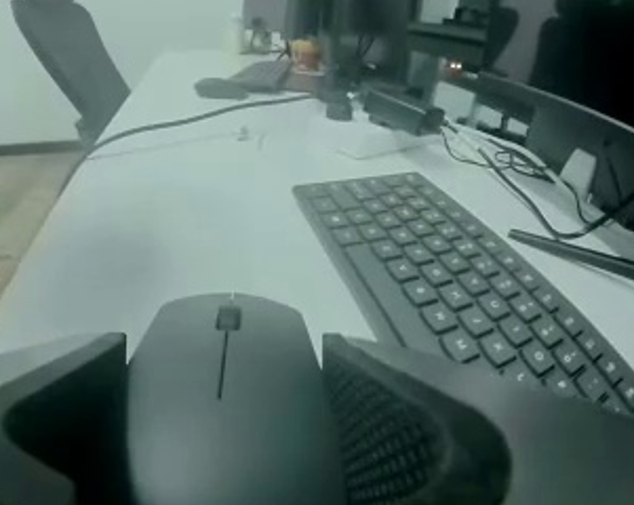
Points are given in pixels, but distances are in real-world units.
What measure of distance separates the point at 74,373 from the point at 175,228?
0.176m

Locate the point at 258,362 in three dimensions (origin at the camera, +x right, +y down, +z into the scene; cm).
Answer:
(-1.6, 3.3, 9.3)

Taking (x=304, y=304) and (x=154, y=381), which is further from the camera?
(x=304, y=304)

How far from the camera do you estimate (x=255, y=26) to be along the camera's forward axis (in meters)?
1.151

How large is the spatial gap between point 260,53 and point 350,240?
1325 mm

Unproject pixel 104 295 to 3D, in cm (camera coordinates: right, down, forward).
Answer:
(-12.1, 3.1, 16.1)

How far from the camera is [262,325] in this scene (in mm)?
106

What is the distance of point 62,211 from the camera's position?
0.207m

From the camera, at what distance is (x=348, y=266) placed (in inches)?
8.17

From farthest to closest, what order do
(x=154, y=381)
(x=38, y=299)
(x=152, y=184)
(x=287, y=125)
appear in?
(x=287, y=125)
(x=152, y=184)
(x=38, y=299)
(x=154, y=381)

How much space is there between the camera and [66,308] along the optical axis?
0.147m

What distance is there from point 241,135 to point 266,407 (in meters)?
0.354

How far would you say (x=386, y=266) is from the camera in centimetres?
20.8

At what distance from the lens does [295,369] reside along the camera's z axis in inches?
3.87

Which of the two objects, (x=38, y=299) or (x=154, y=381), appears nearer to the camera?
(x=154, y=381)

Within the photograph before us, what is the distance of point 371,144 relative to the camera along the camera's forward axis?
1.220ft

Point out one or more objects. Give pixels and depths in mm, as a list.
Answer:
- mouse [222,463]: 66 mm
- keyboard [474,283]: 202 mm

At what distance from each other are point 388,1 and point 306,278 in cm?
72.0
